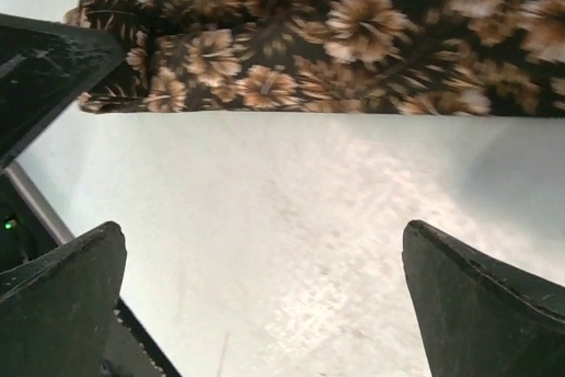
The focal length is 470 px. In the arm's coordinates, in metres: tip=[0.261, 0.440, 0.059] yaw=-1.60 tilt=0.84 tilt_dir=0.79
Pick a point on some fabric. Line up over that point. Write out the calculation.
Fabric: at (541, 14)
Where the gripper would land: (340, 186)
Gap right in the picture ≈ 0.061 m
Gap up in the picture ≈ 0.065 m
Picture right, in the arm's axes = (cos(yaw), sin(yaw)) = (cos(-1.60), sin(-1.60)) = (-0.029, -1.000)
Picture up, in the arm's axes = (-sin(yaw), cos(yaw)) = (1.000, -0.029)
Move = gap right * picture right + gap up * picture up = 0.061 * (-0.029, -1.000) + 0.065 * (1.000, -0.029) = (0.063, -0.063) m
Target = tip + move = (0.261, 0.440) + (0.063, -0.063) = (0.324, 0.377) m
Distance to move = sqrt(0.063^2 + (-0.063)^2) = 0.089 m
Already lined up (within 0.02 m)? 0.089 >= 0.02, so no
